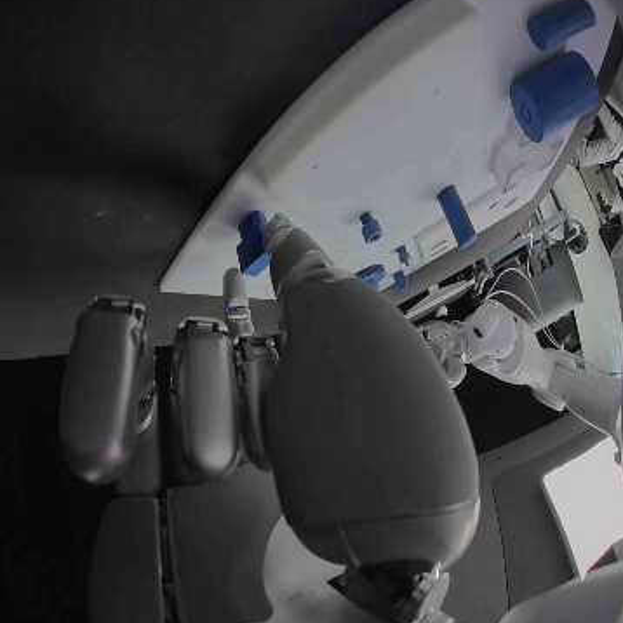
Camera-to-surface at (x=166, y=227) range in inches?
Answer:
4.5 inches
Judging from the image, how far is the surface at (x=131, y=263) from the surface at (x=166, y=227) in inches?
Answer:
1.5 inches
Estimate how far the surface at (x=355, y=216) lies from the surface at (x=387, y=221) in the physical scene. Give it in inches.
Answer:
1.5 inches
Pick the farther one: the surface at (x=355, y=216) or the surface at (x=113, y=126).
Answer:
The surface at (x=355, y=216)
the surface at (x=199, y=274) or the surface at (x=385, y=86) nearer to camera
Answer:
The surface at (x=385, y=86)
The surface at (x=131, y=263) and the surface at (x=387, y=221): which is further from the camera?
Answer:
The surface at (x=387, y=221)
